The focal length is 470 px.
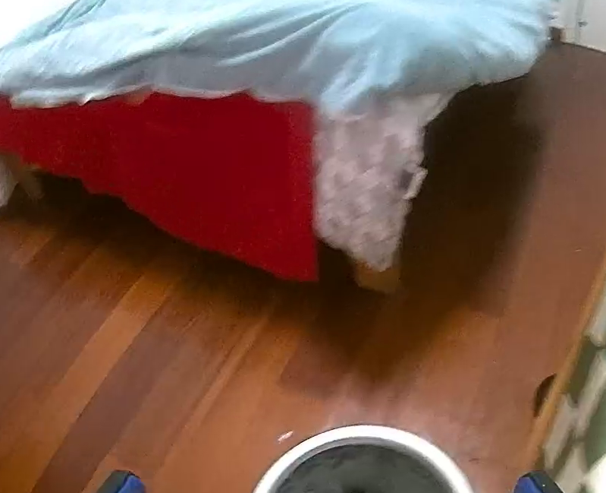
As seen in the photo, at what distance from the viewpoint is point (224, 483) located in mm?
727

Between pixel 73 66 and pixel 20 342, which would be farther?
pixel 20 342

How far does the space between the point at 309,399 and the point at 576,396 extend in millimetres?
513

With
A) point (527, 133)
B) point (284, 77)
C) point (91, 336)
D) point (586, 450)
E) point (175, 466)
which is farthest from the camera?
point (527, 133)

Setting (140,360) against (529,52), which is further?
(140,360)

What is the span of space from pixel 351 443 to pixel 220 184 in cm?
56.7

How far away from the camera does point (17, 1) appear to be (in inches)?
51.06

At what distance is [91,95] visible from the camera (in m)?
0.898

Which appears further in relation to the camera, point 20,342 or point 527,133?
point 527,133

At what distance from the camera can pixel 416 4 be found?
60.5cm

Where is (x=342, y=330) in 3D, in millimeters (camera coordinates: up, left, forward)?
(-169, -80, 930)

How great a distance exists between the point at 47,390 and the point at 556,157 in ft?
5.099

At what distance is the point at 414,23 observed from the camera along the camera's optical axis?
1.812 ft

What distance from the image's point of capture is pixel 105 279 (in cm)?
116.0

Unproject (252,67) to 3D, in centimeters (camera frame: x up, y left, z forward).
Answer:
(27.0, 7.5, 65.7)

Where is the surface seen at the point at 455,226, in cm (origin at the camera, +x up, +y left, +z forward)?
(5.7, -37.3, 110.6)

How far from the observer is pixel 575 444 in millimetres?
349

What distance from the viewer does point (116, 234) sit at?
128.8 centimetres

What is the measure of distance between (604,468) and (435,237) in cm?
84.2

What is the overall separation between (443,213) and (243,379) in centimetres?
64.6

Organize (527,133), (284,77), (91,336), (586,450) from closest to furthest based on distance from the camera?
(586,450) → (284,77) → (91,336) → (527,133)

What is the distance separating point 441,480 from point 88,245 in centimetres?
117.5

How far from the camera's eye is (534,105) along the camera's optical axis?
5.040ft
